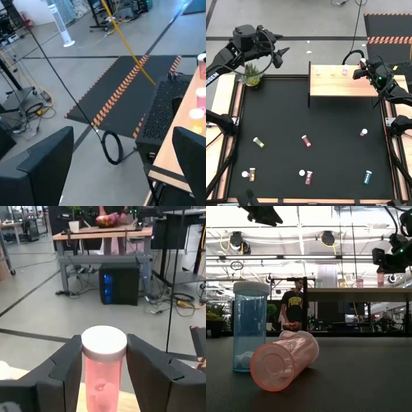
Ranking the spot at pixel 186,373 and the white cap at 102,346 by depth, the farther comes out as the white cap at 102,346.
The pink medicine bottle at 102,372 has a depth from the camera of eleven centimetres.
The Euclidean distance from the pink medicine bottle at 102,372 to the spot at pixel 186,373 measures six centimetres.
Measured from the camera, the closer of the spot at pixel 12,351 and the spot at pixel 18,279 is the spot at pixel 12,351.
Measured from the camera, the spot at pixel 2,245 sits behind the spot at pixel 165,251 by seventy-five centimetres.
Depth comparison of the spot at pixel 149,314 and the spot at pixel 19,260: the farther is the spot at pixel 19,260.
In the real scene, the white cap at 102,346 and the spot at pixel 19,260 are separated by five hundred eight centimetres, point to point.
